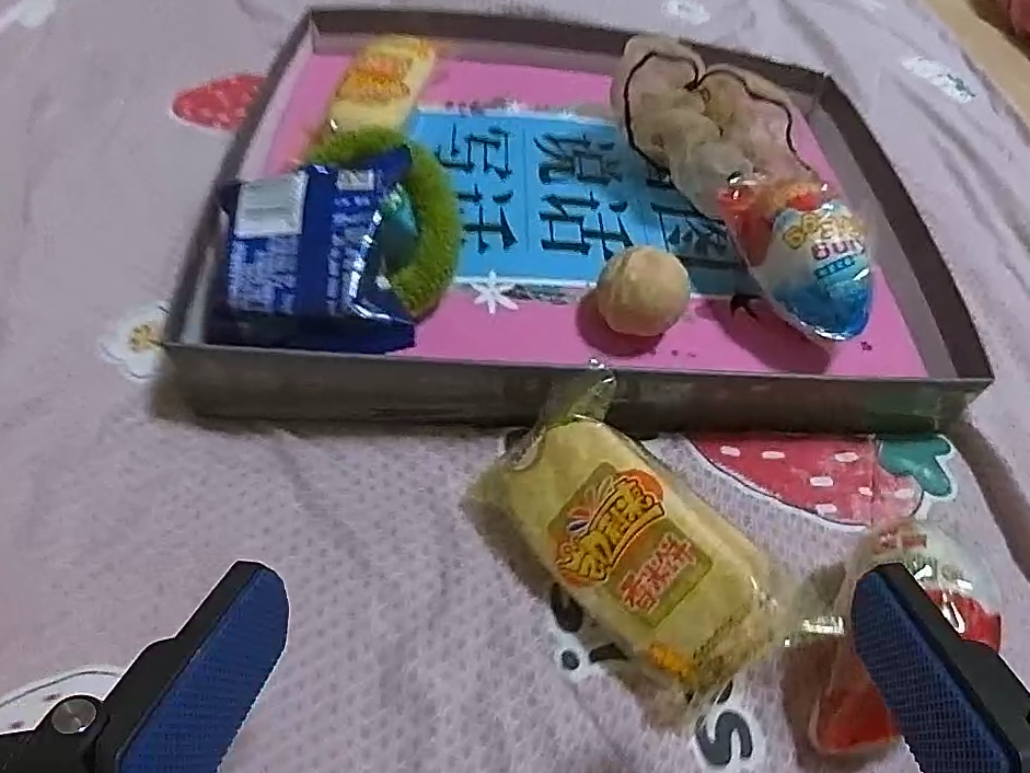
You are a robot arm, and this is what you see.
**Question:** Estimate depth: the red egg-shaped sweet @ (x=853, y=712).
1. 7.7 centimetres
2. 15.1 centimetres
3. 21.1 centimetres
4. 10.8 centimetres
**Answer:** 2

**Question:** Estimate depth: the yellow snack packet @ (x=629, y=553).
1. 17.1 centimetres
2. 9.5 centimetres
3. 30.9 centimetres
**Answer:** 1

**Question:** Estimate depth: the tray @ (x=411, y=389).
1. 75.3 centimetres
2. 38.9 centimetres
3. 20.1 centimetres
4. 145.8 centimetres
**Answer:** 3

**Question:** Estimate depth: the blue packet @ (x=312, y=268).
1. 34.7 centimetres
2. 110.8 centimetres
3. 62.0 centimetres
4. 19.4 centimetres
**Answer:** 4

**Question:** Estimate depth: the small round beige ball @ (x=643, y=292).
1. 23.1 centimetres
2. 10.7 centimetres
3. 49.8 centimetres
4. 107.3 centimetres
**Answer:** 1

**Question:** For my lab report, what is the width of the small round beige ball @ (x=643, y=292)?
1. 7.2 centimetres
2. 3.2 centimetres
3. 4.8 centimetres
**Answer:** 2

